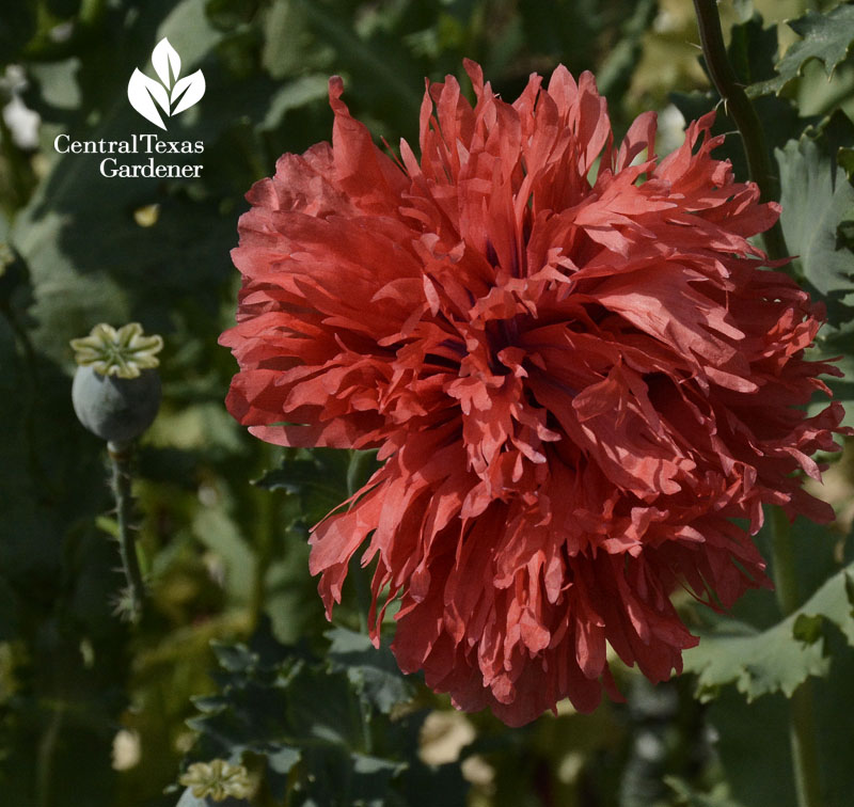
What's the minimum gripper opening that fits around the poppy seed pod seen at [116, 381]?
0.018 m
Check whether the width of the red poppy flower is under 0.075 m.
Nope
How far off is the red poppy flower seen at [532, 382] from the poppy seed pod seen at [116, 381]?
0.094 m
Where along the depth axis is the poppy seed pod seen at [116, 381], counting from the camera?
0.341 m
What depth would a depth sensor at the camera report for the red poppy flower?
0.304 m
